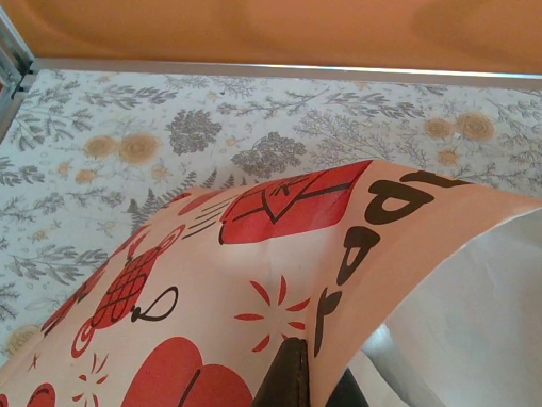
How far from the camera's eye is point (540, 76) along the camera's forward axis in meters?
0.47

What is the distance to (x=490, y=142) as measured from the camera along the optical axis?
16.54 inches

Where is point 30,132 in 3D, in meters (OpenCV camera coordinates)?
(-0.257, -0.076, 0.463)

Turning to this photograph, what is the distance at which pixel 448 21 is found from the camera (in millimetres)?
452

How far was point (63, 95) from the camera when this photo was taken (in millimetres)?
490

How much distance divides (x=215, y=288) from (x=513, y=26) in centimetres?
47.4

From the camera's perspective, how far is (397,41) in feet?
1.57

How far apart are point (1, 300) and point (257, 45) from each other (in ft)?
1.23

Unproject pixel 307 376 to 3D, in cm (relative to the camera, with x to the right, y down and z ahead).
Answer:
(0.7, 3.2, 7.4)

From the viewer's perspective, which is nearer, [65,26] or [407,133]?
[407,133]

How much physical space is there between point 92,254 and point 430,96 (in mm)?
386

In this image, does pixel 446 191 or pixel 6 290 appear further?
pixel 6 290

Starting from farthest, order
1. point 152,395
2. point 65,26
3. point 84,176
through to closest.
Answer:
point 65,26, point 84,176, point 152,395

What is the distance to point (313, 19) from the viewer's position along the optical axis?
1.540 ft

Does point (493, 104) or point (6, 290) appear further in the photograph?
point (493, 104)

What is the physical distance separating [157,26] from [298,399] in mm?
513

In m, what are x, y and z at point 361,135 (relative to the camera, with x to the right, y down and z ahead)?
(0.096, -0.071, 0.435)

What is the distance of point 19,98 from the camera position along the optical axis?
1.662 ft

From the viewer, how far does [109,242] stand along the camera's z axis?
387 mm

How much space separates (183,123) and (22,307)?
231 millimetres

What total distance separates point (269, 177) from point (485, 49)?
302 mm

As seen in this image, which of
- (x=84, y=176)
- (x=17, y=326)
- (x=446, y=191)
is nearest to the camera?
(x=446, y=191)

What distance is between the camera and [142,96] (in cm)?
48.2
